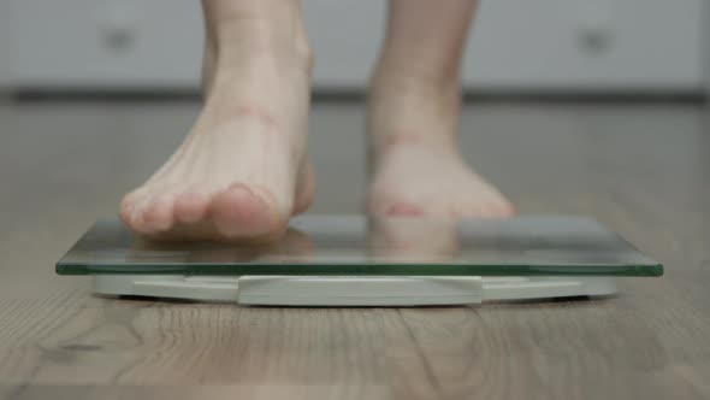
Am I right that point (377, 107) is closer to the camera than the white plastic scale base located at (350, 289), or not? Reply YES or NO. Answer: NO
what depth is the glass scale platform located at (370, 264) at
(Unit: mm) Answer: 910 mm
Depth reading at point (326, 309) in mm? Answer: 922 mm
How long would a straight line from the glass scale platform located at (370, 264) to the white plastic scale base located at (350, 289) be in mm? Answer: 19 mm
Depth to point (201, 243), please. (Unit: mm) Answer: 981 mm
